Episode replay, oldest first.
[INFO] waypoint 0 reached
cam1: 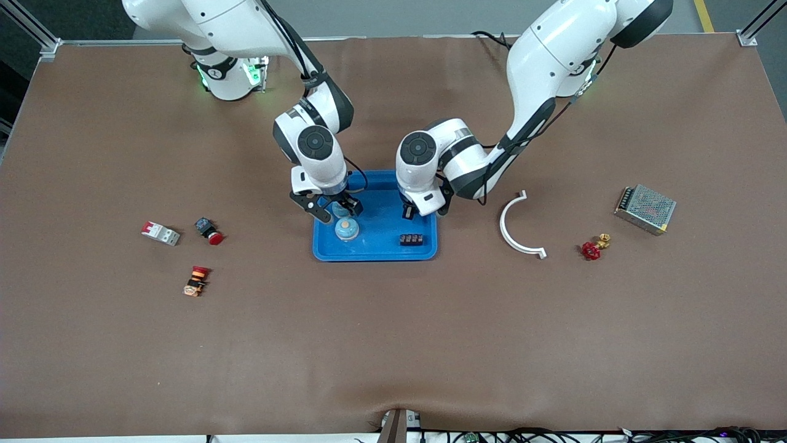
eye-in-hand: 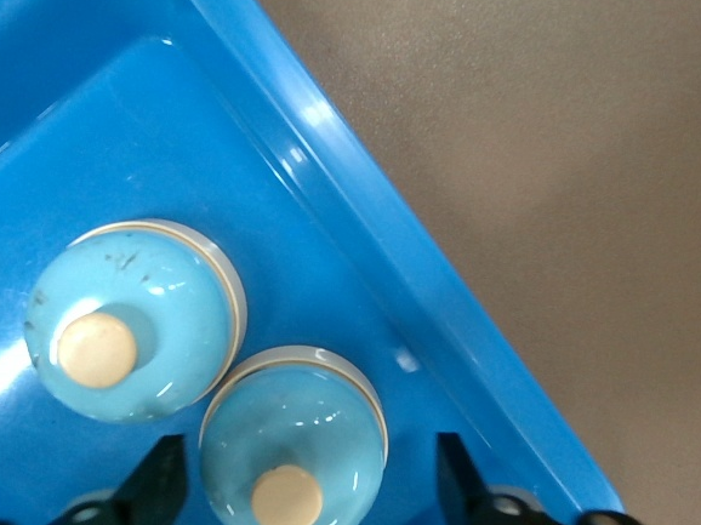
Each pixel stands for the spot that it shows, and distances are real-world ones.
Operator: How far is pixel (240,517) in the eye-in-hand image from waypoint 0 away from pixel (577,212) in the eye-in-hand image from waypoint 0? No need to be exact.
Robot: 0.15 m
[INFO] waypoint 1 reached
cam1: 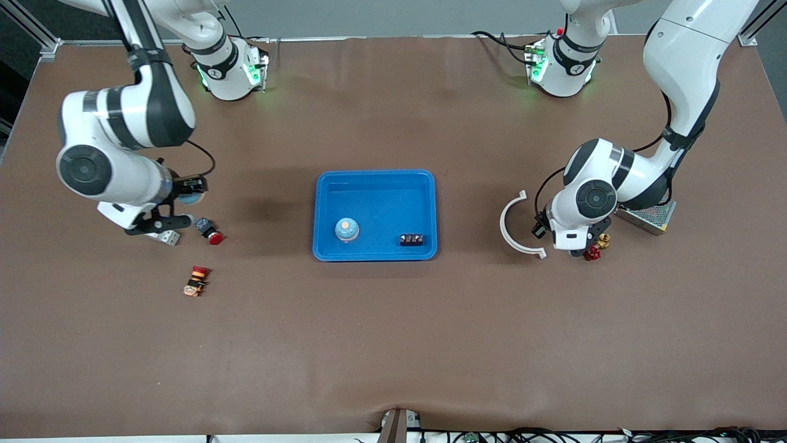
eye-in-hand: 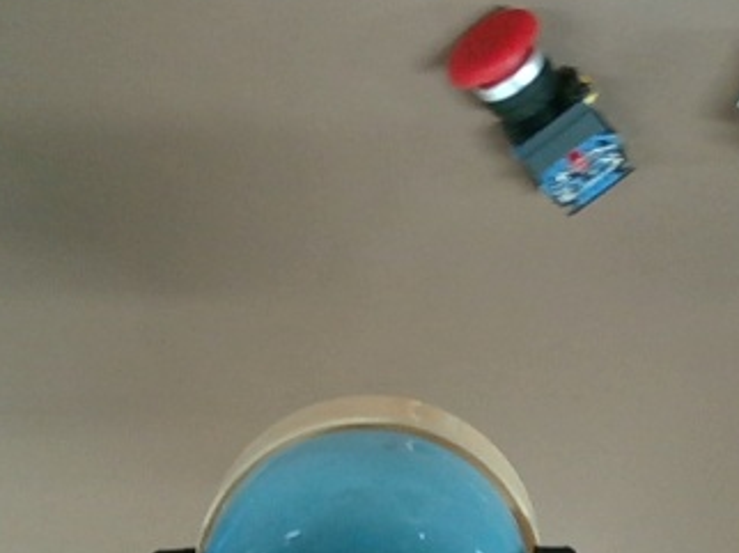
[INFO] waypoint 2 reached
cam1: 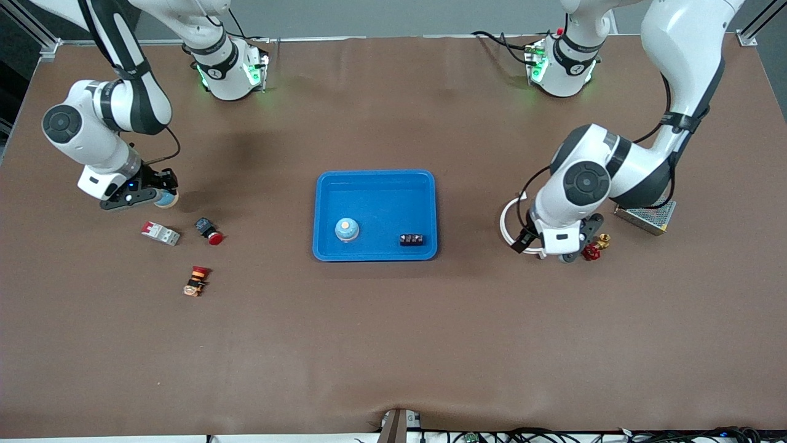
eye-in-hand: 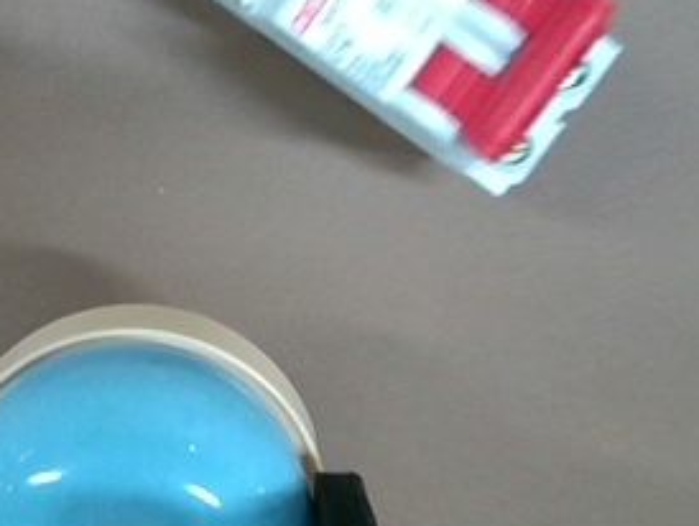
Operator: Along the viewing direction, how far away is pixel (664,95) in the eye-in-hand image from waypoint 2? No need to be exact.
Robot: 0.24 m
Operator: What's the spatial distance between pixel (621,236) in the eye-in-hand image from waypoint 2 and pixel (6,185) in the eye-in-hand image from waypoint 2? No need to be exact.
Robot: 0.14 m
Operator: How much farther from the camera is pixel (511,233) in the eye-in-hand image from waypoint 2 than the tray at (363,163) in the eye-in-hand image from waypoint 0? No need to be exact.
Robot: 0.11 m
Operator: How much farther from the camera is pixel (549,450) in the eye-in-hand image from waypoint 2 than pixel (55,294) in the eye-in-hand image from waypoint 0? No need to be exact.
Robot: 0.13 m
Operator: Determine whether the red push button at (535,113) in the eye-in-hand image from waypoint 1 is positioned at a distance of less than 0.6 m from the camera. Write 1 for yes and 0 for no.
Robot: 1
